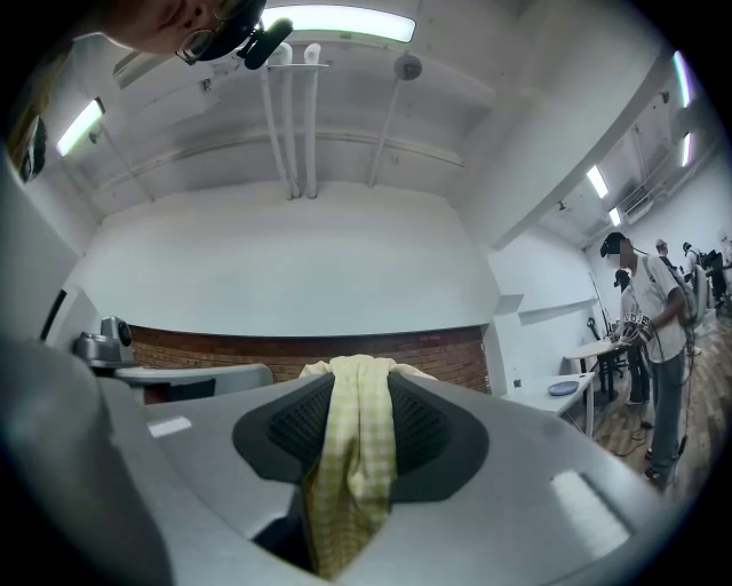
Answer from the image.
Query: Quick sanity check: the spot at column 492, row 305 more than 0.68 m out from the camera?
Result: yep
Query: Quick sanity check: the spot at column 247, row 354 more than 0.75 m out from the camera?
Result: yep
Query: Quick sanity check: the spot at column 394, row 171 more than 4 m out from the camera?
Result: nope
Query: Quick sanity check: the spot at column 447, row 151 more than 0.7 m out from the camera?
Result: yep
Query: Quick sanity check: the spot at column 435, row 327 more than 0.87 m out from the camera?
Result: yep
